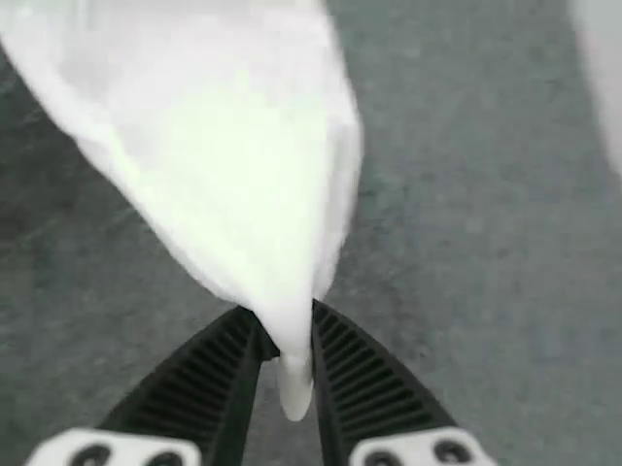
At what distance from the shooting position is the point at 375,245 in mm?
308

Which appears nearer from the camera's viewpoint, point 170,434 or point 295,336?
point 170,434

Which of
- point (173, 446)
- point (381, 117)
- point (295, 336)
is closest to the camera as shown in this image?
point (173, 446)

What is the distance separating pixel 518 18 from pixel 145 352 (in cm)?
34.6

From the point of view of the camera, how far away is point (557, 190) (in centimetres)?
36.2

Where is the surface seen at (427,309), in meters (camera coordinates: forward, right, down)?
(0.329, 0.080, 0.057)

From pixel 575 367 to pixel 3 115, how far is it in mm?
460

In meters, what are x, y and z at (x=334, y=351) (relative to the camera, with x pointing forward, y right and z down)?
(0.105, 0.003, 0.028)

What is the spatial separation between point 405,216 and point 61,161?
0.216 metres

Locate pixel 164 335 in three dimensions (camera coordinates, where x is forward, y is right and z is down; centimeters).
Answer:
(26.3, -9.3, 6.1)

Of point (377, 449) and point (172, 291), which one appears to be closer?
point (377, 449)

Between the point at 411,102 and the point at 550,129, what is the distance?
129 mm

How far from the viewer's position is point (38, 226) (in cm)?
23.5

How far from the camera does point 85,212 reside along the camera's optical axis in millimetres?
242

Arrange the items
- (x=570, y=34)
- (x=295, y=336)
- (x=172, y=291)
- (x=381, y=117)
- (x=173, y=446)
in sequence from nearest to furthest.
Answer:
(x=173, y=446) → (x=295, y=336) → (x=172, y=291) → (x=381, y=117) → (x=570, y=34)

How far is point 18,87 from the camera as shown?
22.6cm

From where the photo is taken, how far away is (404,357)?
32.6 cm

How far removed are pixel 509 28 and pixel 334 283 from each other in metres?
0.228

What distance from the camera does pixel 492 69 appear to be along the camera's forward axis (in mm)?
324

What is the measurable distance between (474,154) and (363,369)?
27.0 centimetres

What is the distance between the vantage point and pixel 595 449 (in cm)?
40.9

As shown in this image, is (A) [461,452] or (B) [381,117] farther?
(B) [381,117]

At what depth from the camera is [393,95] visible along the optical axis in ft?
0.982
